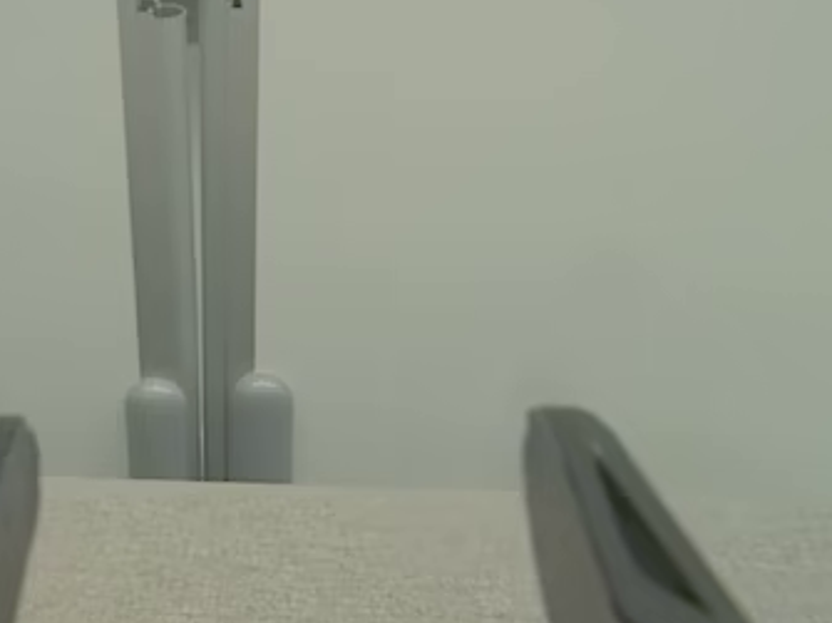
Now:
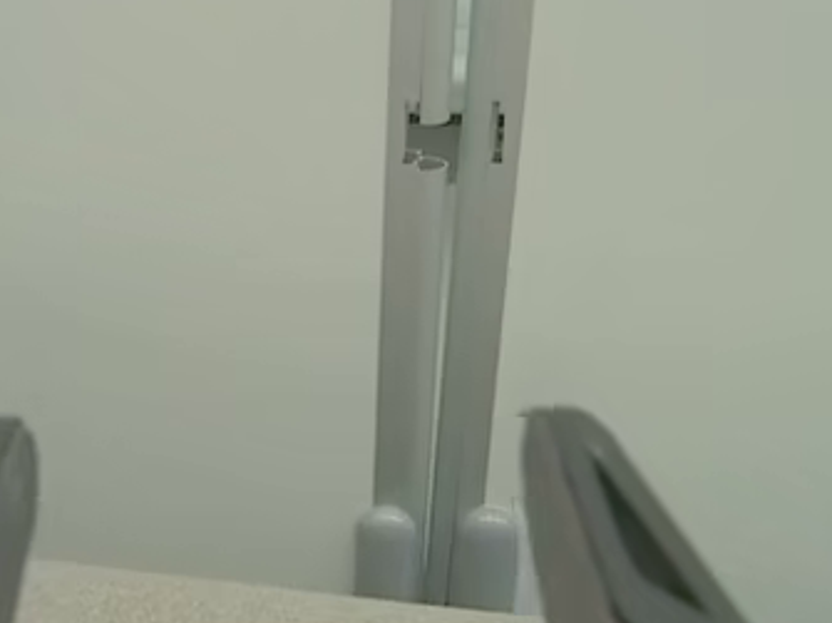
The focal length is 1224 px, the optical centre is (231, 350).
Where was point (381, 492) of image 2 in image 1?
[147, 363]
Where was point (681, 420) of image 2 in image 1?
[442, 272]
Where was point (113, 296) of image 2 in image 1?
out of view
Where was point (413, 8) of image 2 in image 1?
out of view
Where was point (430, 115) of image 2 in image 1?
out of view
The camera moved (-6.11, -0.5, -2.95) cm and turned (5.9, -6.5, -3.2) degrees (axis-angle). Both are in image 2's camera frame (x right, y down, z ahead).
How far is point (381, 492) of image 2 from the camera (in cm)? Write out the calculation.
In image 1: (147, 363)
Lens distortion: small
Corrected for the turn = (147, 363) rotated by (-5.9, 6.5, 3.2) degrees = (282, 489)
Parallax in x = 282 - 381 = -99 px
Pixels from centre = 282 - 231 = 51 px
Depth = (focal length × move right - pixels from centre × move ahead) / parallax = (1224 × (-6.11) - 51 × (-2.95)) / (-99) = (-7478.64 - (-150.45)) / (-99) = -7328.19 / (-99) = 74.0 cm
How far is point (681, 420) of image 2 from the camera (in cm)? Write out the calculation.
In image 1: (442, 272)
Lens distortion: small
Corrected for the turn = (442, 272) rotated by (-5.9, 6.5, 3.2) degrees = (589, 414)
Parallax in x = 589 - 681 = -92 px
Pixels from centre = 589 - 231 = 358 px
Depth = (focal length × move right - pixels from centre × move ahead) / parallax = (1224 × (-6.11) - 358 × (-2.95)) / (-92) = (-7478.64 - (-1056.1)) / (-92) = -6422.54 / (-92) = 69.8 cm
